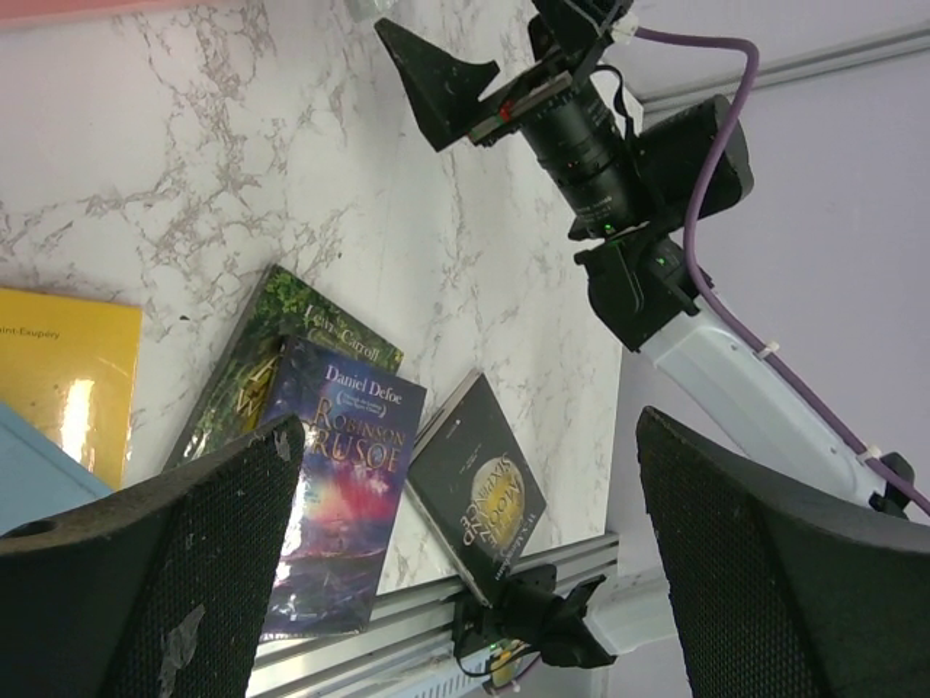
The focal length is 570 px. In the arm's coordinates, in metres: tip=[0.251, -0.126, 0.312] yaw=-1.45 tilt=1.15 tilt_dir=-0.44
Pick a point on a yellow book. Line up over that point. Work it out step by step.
Yellow book: pixel (69, 349)
Going straight down, the gripper lands at: (97, 386)
Gap right in the image ≈ -0.015 m
Gap up in the image ≈ 0.021 m
Image right, in the arm's axes = (cos(yaw), sin(yaw)) = (cos(-1.45), sin(-1.45)) = (0.121, -0.993)
Image up, in the arm's axes = (-sin(yaw), cos(yaw)) = (0.993, 0.121)
Move = gap right × image right + gap up × image up = -0.015 × (0.121, -0.993) + 0.021 × (0.993, 0.121) = (0.019, 0.017) m
Target = tip + move = (0.251, -0.126) + (0.019, 0.017) = (0.270, -0.109) m
Distance to move = √(0.019² + 0.017²) = 0.025 m
Lined up to begin with (within 0.02 m)? 0.025 ≥ 0.02, so no
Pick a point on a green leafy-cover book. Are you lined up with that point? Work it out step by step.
Green leafy-cover book: pixel (285, 306)
Going straight down, the gripper lands at: (97, 386)
Gap right in the image ≈ 0.125 m
Gap up in the image ≈ 0.054 m
Image right, in the arm's axes = (cos(yaw), sin(yaw)) = (cos(-1.45), sin(-1.45)) = (0.121, -0.993)
Image up, in the arm's axes = (-sin(yaw), cos(yaw)) = (0.993, 0.121)
Move = gap right × image right + gap up × image up = 0.125 × (0.121, -0.993) + 0.054 × (0.993, 0.121) = (0.069, -0.118) m
Target = tip + move = (0.251, -0.126) + (0.069, -0.118) = (0.320, -0.244) m
Distance to move = √(0.069² + (-0.118)²) = 0.137 m
Lined up (within 0.02 m)? 0.137 ≥ 0.02, so no
